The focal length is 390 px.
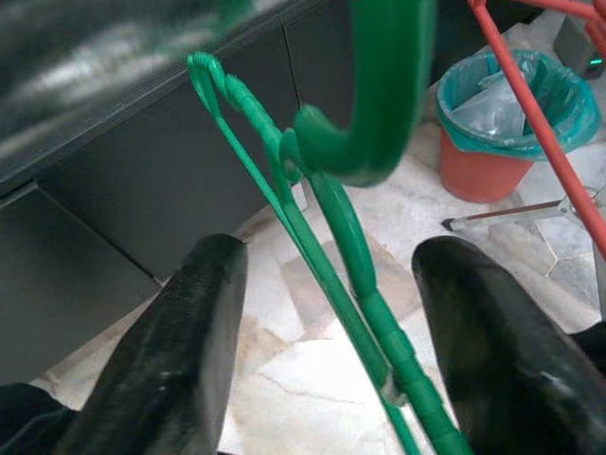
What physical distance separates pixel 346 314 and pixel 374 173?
3.2 cm

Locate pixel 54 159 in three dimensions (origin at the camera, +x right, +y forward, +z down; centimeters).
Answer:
(-29.3, 44.1, -7.9)

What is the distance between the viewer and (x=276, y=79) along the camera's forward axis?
55.8 cm

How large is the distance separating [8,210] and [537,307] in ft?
1.785

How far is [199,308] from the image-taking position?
0.066 meters

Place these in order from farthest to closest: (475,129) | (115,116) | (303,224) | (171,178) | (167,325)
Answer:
(475,129) → (171,178) → (115,116) → (303,224) → (167,325)

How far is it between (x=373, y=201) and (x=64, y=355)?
28.75 inches

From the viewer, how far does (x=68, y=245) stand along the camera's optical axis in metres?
0.527

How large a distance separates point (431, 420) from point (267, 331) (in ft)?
2.653

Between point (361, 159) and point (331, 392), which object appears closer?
point (361, 159)

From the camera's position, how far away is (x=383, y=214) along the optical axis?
94.8 centimetres

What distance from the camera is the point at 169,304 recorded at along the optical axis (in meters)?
0.064

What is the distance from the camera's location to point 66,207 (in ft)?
1.598

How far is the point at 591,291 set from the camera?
0.794 m

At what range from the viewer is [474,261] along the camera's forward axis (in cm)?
8.1

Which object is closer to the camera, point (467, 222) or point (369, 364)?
point (369, 364)

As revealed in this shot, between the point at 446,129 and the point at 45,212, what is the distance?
28.02 inches

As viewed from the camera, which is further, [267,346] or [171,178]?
[267,346]

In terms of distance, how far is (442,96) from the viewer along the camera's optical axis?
78.4 cm

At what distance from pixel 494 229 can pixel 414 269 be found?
888 mm

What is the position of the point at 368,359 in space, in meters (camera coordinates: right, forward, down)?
(0.013, 0.077, 0.027)

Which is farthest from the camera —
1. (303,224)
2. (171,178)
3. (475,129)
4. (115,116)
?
(475,129)

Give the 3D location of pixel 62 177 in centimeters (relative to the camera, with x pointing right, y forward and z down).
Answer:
(-29.5, 45.8, -6.0)
